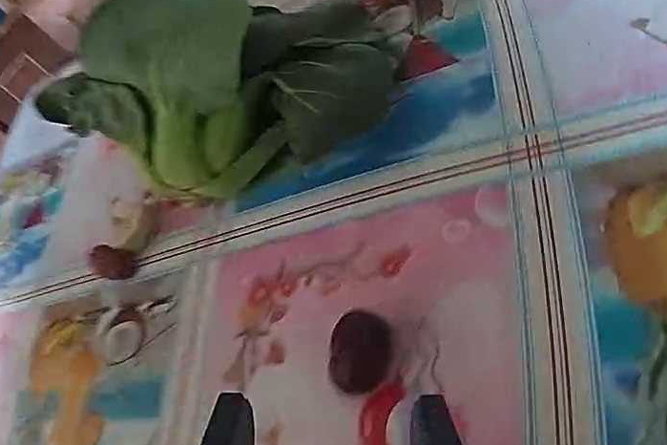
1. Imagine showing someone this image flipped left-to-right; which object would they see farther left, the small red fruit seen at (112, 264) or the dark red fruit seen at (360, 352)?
The dark red fruit
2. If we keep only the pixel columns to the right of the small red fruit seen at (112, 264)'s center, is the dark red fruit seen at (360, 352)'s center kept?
Yes
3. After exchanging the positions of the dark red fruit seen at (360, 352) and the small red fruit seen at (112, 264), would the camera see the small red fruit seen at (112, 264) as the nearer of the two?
Yes
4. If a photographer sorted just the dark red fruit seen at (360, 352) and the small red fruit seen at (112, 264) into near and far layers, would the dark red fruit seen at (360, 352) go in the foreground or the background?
The foreground
